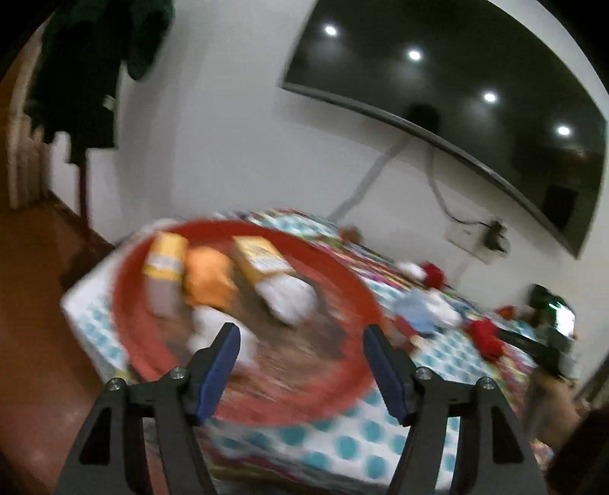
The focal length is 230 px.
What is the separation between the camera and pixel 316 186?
0.576 metres

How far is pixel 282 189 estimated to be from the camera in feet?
1.989

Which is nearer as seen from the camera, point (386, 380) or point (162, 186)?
point (386, 380)

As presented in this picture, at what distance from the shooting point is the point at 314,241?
48.7cm

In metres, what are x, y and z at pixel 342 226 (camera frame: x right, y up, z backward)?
(0.109, 0.095, -0.600)

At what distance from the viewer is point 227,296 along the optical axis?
0.246 m

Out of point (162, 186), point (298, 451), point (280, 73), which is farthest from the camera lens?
point (162, 186)

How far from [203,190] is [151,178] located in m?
0.275

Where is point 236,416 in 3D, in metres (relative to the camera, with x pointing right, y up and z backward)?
(-0.041, -0.098, -0.124)

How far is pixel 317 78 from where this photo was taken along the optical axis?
0.377 meters

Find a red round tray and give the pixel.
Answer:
(354, 289)

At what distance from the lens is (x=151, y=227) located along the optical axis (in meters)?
0.597

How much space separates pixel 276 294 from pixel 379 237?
1.344 ft

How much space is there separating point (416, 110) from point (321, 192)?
315mm

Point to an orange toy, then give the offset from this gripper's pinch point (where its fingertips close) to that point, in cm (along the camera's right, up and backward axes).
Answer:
[208,280], offset (-9.4, 1.7, -9.6)

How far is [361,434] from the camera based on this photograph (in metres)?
0.170

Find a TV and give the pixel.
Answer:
(476, 95)

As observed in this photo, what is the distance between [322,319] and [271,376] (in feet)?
0.383

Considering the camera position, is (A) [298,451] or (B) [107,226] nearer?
(A) [298,451]

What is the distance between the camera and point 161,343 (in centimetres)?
18.5
